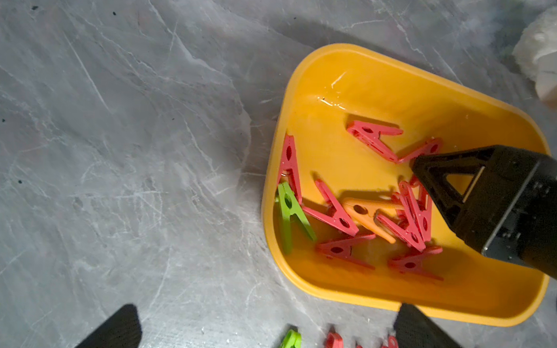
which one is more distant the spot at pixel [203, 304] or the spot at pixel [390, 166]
spot at pixel [390, 166]
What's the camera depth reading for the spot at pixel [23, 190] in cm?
18.7
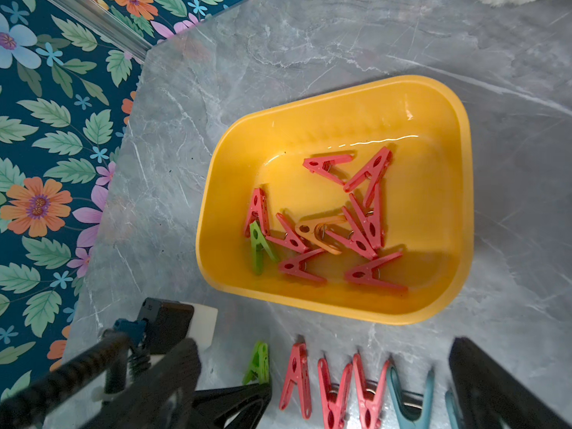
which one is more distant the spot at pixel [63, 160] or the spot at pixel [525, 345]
spot at pixel [63, 160]
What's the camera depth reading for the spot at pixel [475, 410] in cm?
7.3
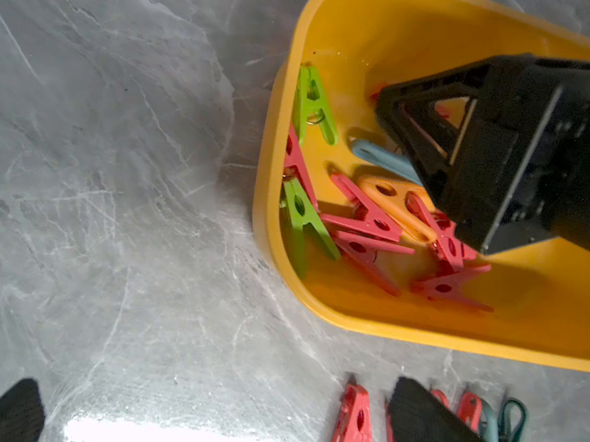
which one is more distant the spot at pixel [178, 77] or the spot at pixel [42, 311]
spot at pixel [178, 77]
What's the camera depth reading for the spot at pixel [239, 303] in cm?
22.0
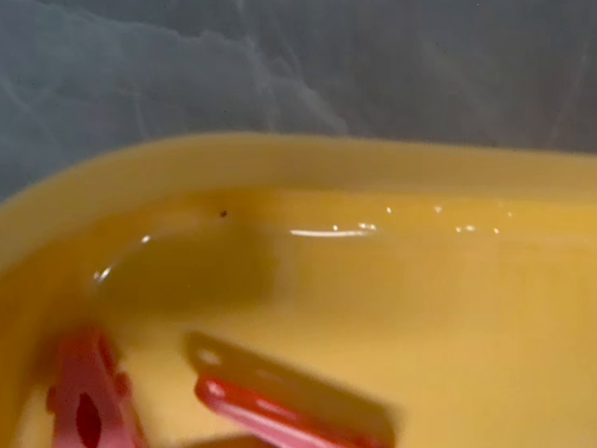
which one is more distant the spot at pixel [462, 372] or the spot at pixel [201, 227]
spot at pixel [462, 372]
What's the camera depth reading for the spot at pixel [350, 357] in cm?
13.6
